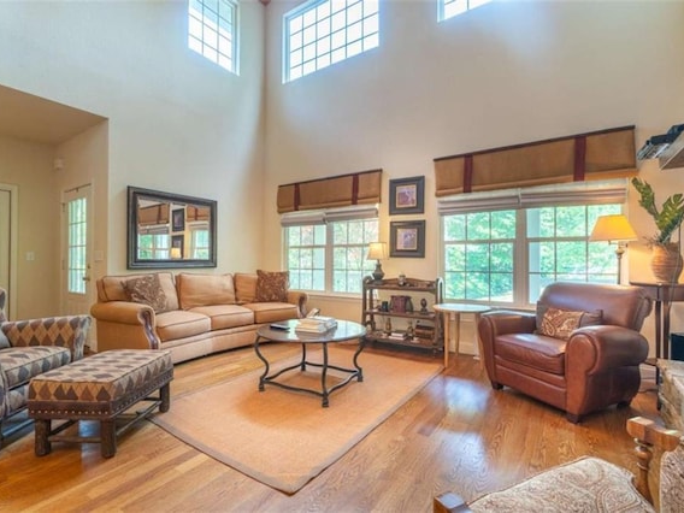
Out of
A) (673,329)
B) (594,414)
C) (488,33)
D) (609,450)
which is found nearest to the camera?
(609,450)

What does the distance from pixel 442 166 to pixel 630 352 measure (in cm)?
264

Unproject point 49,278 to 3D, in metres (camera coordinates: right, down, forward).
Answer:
(-3.94, 0.30, 4.79)

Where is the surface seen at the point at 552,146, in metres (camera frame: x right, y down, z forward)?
(2.13, -1.12, 3.65)

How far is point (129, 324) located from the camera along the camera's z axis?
3384mm

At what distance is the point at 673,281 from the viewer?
2869 mm

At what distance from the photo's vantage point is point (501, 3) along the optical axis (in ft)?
13.0

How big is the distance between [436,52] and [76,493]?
16.7 feet

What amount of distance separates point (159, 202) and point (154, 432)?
310 cm

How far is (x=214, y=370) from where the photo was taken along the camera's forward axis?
3.44 meters

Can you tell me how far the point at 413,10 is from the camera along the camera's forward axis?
452cm

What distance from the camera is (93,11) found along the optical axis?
3.79 m

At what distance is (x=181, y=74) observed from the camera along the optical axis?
15.3 ft

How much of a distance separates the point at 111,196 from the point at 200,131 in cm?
154

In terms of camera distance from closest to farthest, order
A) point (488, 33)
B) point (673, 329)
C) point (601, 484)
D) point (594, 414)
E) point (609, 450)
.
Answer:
point (601, 484), point (609, 450), point (594, 414), point (673, 329), point (488, 33)

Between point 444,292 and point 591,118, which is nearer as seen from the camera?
point 591,118

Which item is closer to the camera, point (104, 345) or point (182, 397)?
point (182, 397)

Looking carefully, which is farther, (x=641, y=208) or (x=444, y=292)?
(x=444, y=292)

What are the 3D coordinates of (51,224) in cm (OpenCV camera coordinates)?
(-394, -43, 482)

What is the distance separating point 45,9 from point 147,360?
12.0 feet

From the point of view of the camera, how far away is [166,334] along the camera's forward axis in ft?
11.4

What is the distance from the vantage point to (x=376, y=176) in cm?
475

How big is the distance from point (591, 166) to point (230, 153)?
4543 mm
